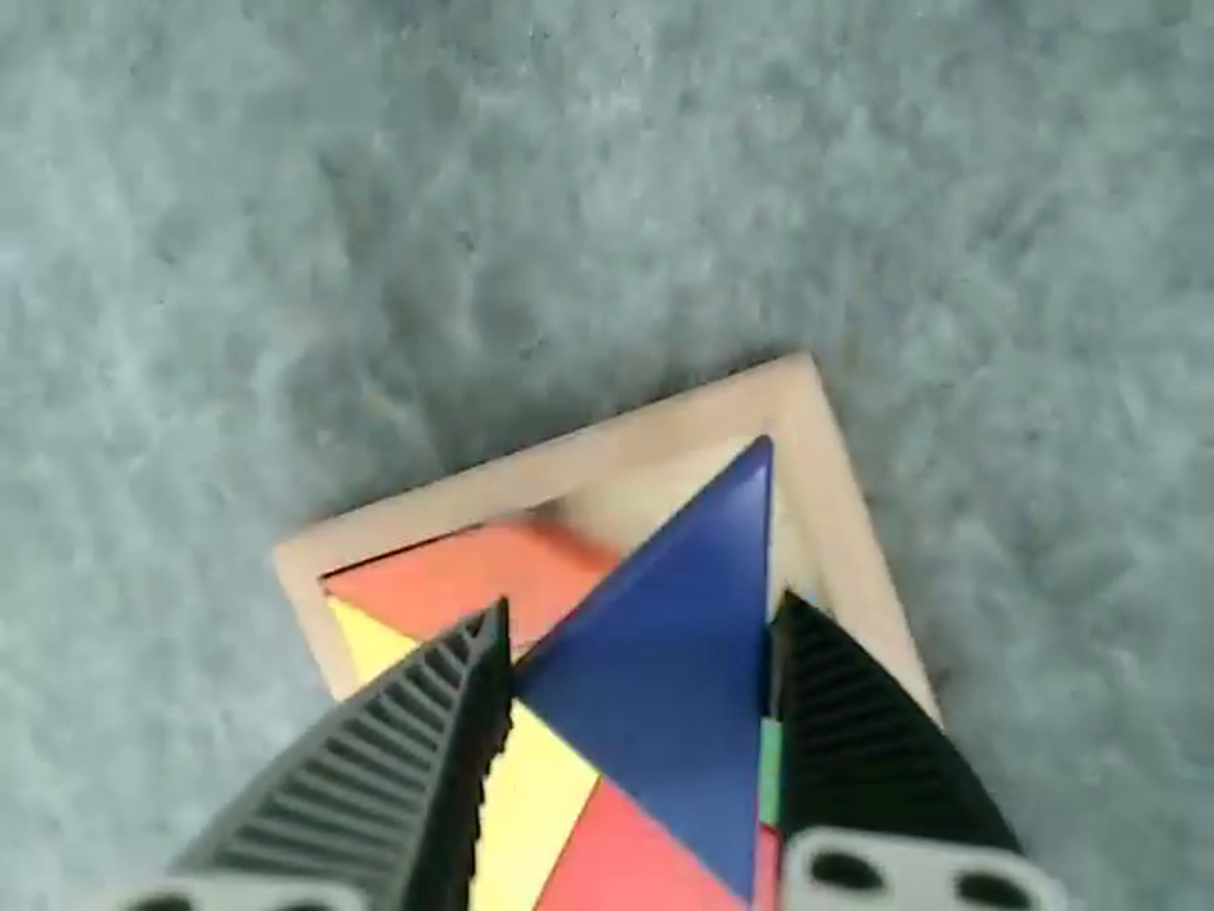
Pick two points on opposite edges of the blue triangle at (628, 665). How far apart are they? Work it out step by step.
Actual size ≈ 3.3 cm
Edge pixels: (524, 662), (761, 669)
Apparent size = √((761 - 524)² + (669 - 662)²) = 237 px
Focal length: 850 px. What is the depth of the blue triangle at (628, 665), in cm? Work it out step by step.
Distance from the camera = focal length × actual size / apparent size = 850 × 3.3 / 237 = 11.8 cm
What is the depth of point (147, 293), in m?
0.18
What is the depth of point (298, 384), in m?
0.18
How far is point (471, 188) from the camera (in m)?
0.16
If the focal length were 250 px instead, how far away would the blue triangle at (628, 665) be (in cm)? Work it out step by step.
Distance from the camera = focal length × actual size / apparent size = 250 × 3.3 / 237 = 3.5 cm
